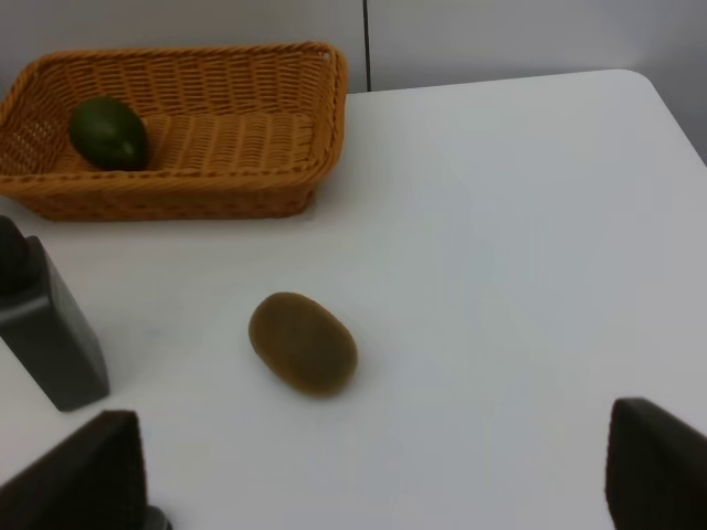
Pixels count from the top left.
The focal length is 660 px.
How far apart are the fingertips and the brown fruit? (in centimetres)
Answer:
30.7 cm
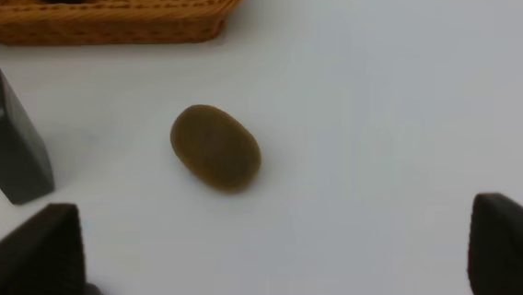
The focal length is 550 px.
How far apart are the fingertips and the brown fruit? (in centimetres)
Answer:
30.8 cm
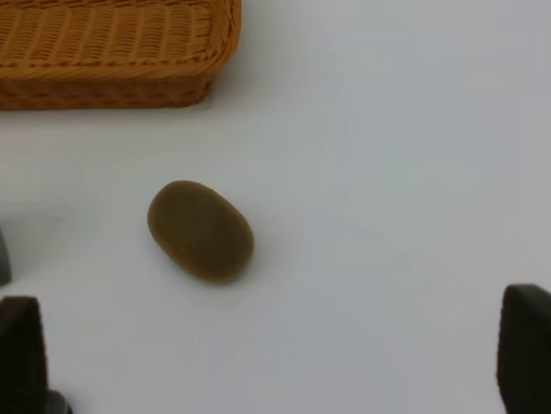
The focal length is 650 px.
How far apart are the fingertips and the brown fruit? (in centimetres)
Answer:
30.8 cm
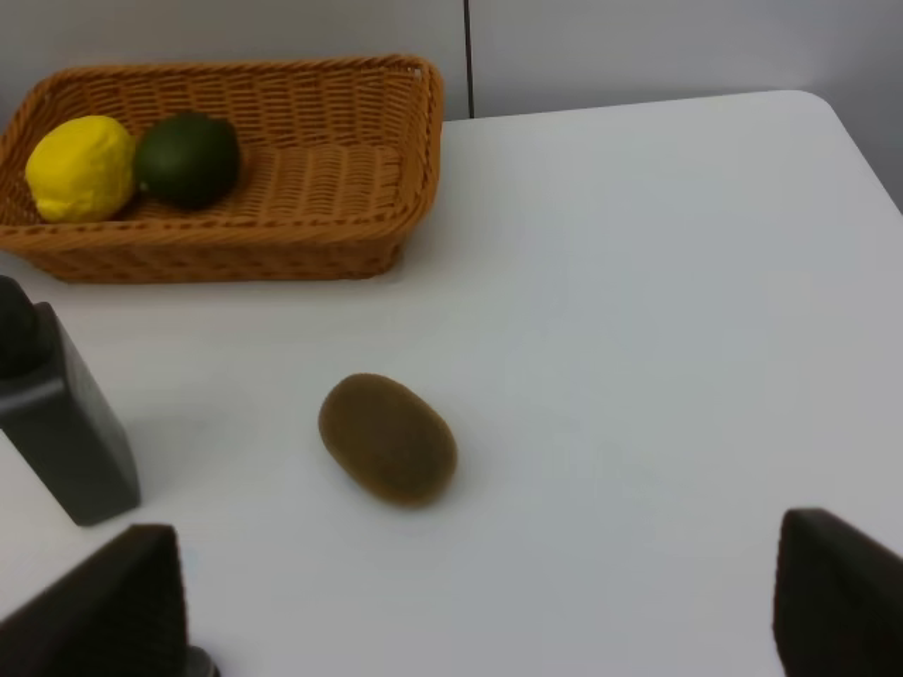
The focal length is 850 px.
How far apart are the fingertips and the brown fruit? (in centimetres)
Answer:
30.9 cm
